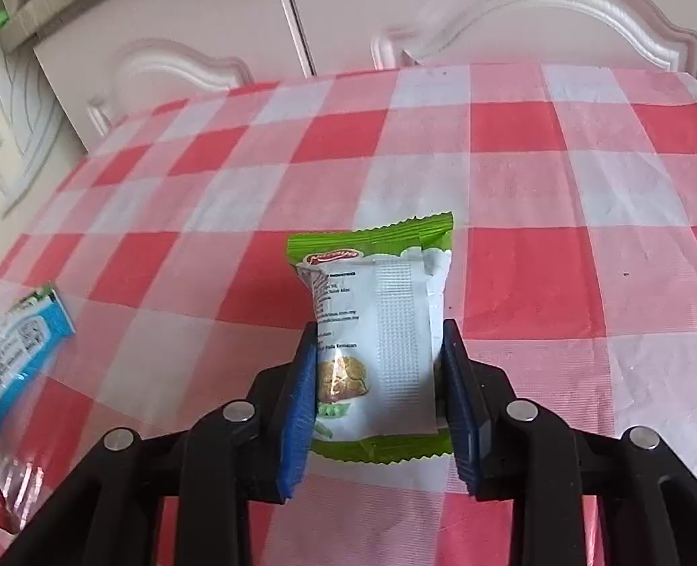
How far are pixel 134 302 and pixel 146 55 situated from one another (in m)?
0.301

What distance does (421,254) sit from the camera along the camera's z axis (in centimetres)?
12.0

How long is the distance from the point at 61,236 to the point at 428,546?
0.338m

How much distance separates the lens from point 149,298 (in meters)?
0.206

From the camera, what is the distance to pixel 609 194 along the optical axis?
16.4 centimetres

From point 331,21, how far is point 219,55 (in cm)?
12.2

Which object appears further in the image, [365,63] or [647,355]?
[365,63]

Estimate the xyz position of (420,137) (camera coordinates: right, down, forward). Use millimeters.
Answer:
(42, -85, 227)

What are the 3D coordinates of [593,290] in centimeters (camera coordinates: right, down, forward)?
(9.5, 0.5, 14.0)

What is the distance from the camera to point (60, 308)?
214 millimetres

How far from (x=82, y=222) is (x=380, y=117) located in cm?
25.0

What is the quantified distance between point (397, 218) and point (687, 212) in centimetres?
14.5

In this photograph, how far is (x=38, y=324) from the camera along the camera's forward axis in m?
0.201

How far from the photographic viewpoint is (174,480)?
7.3 centimetres

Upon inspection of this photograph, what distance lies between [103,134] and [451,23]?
46.3cm

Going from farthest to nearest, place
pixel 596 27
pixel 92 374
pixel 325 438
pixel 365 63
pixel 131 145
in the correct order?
pixel 131 145, pixel 365 63, pixel 596 27, pixel 92 374, pixel 325 438

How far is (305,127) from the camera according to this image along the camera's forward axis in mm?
270

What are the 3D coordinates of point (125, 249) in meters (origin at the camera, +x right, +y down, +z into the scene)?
(-0.147, -0.018, 0.241)

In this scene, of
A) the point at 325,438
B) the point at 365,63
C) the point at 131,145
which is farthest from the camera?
the point at 131,145

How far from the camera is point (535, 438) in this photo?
7.0 centimetres

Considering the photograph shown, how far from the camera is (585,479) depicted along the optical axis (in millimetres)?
65

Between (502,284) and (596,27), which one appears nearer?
(502,284)

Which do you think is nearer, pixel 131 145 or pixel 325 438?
pixel 325 438
